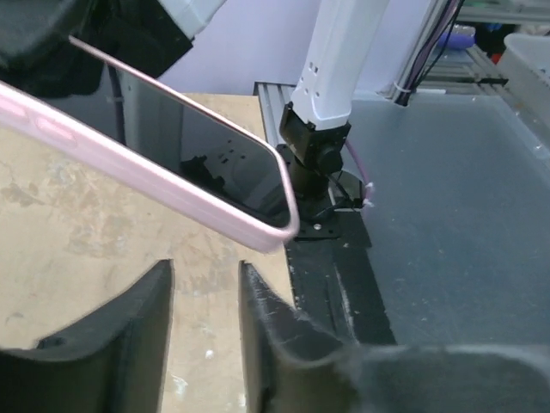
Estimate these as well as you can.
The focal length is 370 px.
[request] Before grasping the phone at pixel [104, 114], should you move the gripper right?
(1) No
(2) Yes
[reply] (1) No
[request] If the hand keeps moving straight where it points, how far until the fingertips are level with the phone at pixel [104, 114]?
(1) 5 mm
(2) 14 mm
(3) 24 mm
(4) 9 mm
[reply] (3) 24 mm
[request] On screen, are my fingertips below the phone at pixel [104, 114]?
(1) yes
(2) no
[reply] (1) yes
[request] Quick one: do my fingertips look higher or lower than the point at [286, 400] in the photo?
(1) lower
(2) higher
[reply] (2) higher
